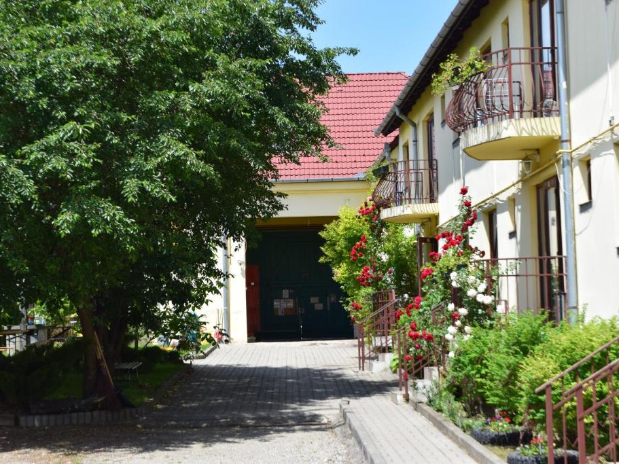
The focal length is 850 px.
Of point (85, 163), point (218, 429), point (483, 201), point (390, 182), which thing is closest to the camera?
point (85, 163)

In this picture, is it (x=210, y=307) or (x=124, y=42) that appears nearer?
(x=124, y=42)

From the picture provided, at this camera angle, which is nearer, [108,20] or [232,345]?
[108,20]

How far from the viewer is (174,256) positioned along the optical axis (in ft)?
40.8

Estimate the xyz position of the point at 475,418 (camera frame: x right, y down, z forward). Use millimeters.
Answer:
(1965, 2215, 10054)

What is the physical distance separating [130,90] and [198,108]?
37.2 inches

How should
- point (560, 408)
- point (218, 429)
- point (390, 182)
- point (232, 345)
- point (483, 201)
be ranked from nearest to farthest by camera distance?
1. point (560, 408)
2. point (218, 429)
3. point (483, 201)
4. point (390, 182)
5. point (232, 345)

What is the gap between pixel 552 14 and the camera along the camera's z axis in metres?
11.3

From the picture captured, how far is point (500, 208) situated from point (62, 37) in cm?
733

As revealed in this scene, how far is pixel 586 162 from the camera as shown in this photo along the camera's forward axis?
1029 centimetres

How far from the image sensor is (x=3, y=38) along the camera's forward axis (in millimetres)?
10141

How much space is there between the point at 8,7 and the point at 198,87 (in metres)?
2.59

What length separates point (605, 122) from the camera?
944 cm

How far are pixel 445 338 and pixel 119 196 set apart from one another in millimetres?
5253

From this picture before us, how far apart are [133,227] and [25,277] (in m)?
2.00

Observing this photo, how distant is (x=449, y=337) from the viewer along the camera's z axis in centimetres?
1176

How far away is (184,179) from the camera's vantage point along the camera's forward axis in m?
11.3

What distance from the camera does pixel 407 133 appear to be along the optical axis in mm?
22479

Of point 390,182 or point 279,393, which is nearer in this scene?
point 279,393

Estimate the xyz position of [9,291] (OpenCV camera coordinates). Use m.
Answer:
(-3.95, 0.78, 11.10)

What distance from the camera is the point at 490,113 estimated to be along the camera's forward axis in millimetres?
11373

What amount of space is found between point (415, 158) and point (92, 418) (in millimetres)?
11338

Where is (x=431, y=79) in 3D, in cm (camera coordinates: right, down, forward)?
(260, -325, 1804)
